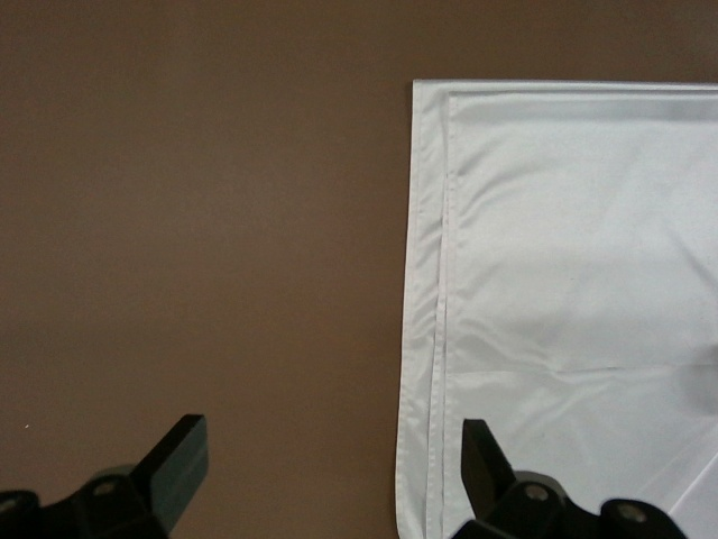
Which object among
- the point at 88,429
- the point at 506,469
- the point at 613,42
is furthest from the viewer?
the point at 88,429

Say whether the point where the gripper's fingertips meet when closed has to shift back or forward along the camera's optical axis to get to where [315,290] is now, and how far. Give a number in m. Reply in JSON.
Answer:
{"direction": "forward", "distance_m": 0.403}

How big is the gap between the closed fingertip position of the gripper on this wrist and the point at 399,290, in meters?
0.41

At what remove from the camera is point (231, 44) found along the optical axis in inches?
21.21

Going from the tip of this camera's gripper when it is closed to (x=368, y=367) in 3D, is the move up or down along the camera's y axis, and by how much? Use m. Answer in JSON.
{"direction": "down", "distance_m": 0.061}

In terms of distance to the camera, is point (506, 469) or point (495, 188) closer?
point (506, 469)

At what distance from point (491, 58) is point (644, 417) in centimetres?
50.6

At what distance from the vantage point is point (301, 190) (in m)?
0.56

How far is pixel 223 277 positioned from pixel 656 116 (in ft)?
1.91

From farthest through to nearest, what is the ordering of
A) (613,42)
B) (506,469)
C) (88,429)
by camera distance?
(88,429) > (613,42) > (506,469)

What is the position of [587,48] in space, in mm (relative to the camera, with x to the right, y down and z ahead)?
(276, -277, 529)

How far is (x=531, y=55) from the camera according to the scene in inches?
20.92

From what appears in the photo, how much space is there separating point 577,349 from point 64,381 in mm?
689

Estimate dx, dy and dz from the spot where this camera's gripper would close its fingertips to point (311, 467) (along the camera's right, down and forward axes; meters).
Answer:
(-0.060, 0.202, 0.428)

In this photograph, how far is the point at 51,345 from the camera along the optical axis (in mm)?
581

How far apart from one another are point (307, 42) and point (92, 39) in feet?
0.89

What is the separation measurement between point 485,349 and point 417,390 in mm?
103

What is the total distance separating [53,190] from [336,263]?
1.248 ft

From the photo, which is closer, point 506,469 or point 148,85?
point 506,469

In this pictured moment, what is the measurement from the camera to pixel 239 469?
0.59 m

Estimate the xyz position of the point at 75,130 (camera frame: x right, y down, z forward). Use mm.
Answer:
(-368, -184, 553)

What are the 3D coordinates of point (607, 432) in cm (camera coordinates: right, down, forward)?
(32.8, 21.2, 57.7)

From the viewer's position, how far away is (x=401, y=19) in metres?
0.53

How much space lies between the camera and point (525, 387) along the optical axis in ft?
1.88

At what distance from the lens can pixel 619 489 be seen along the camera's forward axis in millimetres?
585

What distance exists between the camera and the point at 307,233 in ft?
1.84
